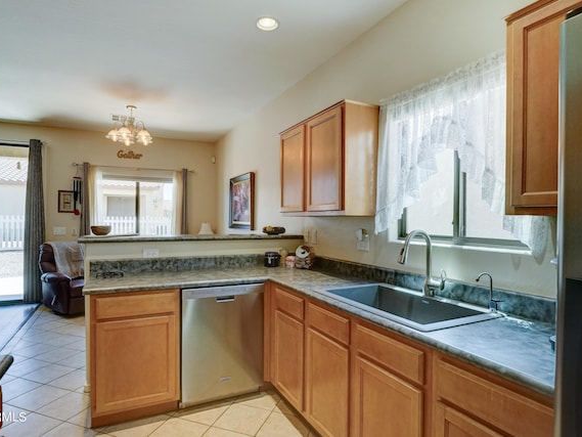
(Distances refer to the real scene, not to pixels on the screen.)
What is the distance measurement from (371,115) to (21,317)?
192 inches

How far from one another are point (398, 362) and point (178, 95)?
11.7 feet

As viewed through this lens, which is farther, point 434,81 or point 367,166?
point 367,166

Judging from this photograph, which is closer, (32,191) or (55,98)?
(55,98)

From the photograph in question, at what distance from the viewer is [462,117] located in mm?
1749

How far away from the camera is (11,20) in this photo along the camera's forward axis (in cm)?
235

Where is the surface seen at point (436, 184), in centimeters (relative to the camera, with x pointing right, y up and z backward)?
(88, 21, -210)

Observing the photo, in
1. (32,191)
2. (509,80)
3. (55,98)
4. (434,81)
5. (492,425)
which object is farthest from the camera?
(32,191)

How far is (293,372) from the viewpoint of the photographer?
7.28 ft

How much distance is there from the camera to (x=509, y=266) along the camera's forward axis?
1.61 m

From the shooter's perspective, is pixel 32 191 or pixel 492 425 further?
pixel 32 191

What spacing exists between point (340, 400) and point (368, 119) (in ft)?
5.62

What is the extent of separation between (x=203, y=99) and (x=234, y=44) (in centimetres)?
140

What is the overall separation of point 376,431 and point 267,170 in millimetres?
3039

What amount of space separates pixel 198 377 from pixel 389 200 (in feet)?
5.75

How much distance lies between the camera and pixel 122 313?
2.08 metres

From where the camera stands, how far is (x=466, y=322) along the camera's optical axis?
1447mm

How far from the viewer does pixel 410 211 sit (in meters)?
2.29

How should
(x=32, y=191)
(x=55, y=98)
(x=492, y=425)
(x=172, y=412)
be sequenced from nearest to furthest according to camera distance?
(x=492, y=425) < (x=172, y=412) < (x=55, y=98) < (x=32, y=191)

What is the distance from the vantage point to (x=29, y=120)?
15.6ft

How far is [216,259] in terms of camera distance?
2.86 m

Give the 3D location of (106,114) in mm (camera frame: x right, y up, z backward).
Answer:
(-2460, 1391, -4460)

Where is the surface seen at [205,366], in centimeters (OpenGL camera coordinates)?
(-60, -103, -234)
